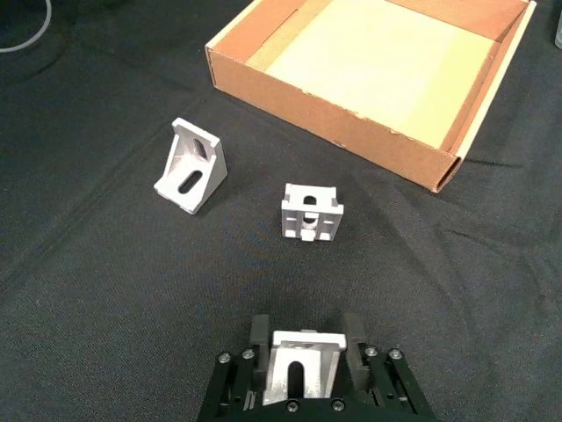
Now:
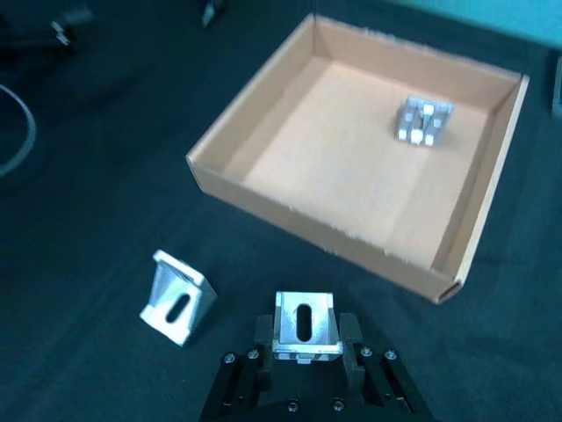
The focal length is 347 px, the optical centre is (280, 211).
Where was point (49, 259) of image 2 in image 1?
[64, 138]
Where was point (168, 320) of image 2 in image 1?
[180, 191]
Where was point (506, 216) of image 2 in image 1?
[505, 127]
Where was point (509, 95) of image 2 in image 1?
[516, 19]
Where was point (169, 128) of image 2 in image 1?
[184, 33]
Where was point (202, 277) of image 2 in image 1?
[218, 140]
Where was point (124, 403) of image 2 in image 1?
[136, 259]
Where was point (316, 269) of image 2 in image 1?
[323, 159]
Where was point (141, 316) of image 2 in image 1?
[155, 186]
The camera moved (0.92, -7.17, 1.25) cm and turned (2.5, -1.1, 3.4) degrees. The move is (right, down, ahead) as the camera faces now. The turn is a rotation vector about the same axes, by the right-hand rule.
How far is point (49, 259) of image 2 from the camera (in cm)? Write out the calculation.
Same point in image 1: (64, 138)
Lens distortion: small
With the camera's turn undone = (64, 138) rotated by (-2.5, 1.1, -3.4) degrees = (71, 167)
Disparity in y = 167 - 259 = -92 px
Pixels from centre = 167 - 211 = -44 px
Depth = (focal length * move down - pixels from centre * move ahead) / disparity = (347 * (-7.17) - (-44) * 1.25) / (-92) = (-2487.99 - (-55)) / (-92) = -2432.99 / (-92) = 26.4 cm
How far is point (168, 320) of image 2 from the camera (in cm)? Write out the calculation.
Same point in image 1: (180, 191)
Lens distortion: small
With the camera's turn undone = (180, 191) rotated by (-2.5, 1.1, -3.4) degrees = (187, 212)
Disparity in y = 212 - 320 = -108 px
Pixels from centre = 212 - 211 = 1 px
Depth = (focal length * move down - pixels from centre * move ahead) / disparity = (347 * (-7.17) - 1 * 1.25) / (-108) = (-2487.99 - 1.25) / (-108) = -2489.24 / (-108) = 23.0 cm
